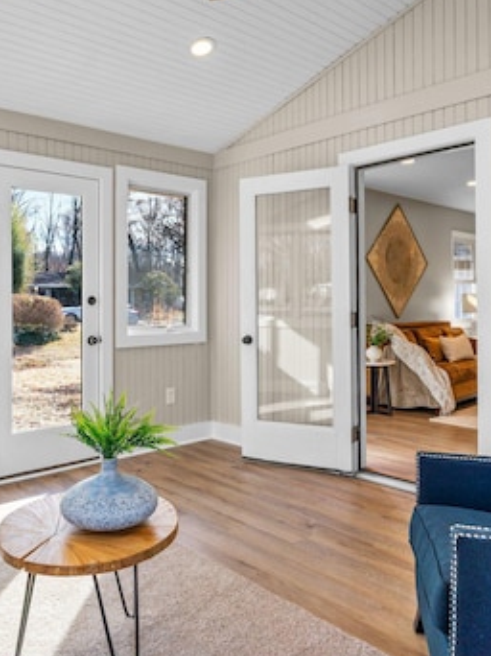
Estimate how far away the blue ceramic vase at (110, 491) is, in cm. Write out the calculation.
Opposite edges: (77, 529), (139, 478)
True size ≈ 24.5 cm
Size in the image = √((139 − 77)² + (529 − 478)²) = 80 px
Focal length ≈ 580 px
Depth = focal length × true size / size in the image = 580 × 24.5 / 80 = 177.6 cm
